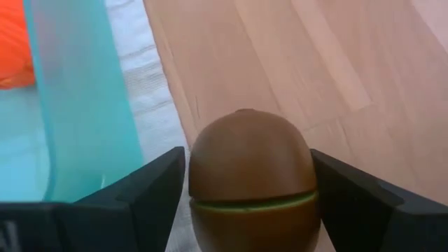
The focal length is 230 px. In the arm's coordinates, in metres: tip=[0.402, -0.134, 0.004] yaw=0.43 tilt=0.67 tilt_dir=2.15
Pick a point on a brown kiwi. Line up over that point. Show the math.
Brown kiwi: at (250, 164)
Where the gripper would land: (245, 163)
Gap right in the picture ≈ 0.002 m
Gap up in the picture ≈ -0.004 m
Picture right, in the arm's axes = (cos(yaw), sin(yaw)) = (cos(0.43), sin(0.43)) = (0.909, 0.417)
Picture up, in the arm's axes = (-sin(yaw), cos(yaw)) = (-0.417, 0.909)
Move = gap right × picture right + gap up × picture up = 0.002 × (0.909, 0.417) + (-0.004) × (-0.417, 0.909) = (0.003, -0.003) m
Goal = tip + move = (0.402, -0.134) + (0.003, -0.003) = (0.405, -0.137) m
Distance to move = √(0.003² + (-0.003)²) = 0.004 m
Lined up to begin with (within 0.02 m)? 0.004 < 0.02, so yes
